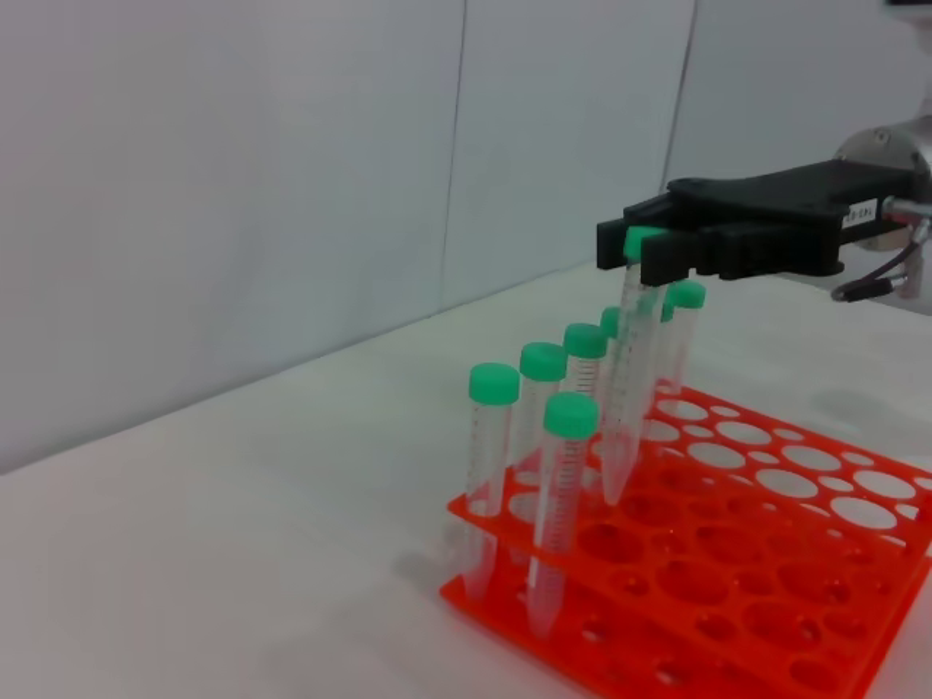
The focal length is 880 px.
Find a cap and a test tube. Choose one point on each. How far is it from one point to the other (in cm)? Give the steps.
Cap: pixel (492, 382), depth: about 35.2 cm
Test tube: pixel (571, 418), depth: about 33.2 cm
Gap in the image plane: about 3.1 cm
Depth gap = 35.2 - 33.2 = 2.0 cm
Total distance = sqrt(gap in the image plane^2 + depth gap^2) = sqrt(3.1^2 + 2.0^2) = 3.7 cm
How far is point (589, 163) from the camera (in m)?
0.854
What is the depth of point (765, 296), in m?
0.873
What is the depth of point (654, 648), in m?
0.373
